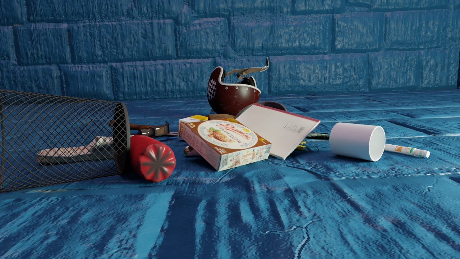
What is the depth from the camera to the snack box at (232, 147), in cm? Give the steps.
Edges: (184, 125), (268, 155)
True size across the view ~ 20.0 cm
Size in the image = sqrt((268 - 184)**2 + (155 - 125)**2) = 89 px
Focal length ~ 330 px
Distance from the camera = focal length * true size / size in the image = 330 * 20.0 / 89 = 74.2 cm
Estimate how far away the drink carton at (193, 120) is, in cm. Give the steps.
Edges: (178, 138), (207, 116)
True size across the view ~ 11.2 cm
Size in the image = sqrt((207 - 178)**2 + (138 - 116)**2) = 36 px
Distance from the camera = focal length * true size / size in the image = 330 * 11.2 / 36 = 102.7 cm
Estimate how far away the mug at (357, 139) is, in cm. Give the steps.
Edges: (329, 138), (385, 143)
True size across the view ~ 12.5 cm
Size in the image = sqrt((385 - 329)**2 + (143 - 138)**2) = 56 px
Distance from the camera = focal length * true size / size in the image = 330 * 12.5 / 56 = 73.7 cm
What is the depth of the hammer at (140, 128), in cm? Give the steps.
Edges: (109, 124), (169, 126)
True size across the view ~ 19.7 cm
Size in the image = sqrt((169 - 109)**2 + (126 - 124)**2) = 60 px
Distance from the camera = focal length * true size / size in the image = 330 * 19.7 / 60 = 108.3 cm
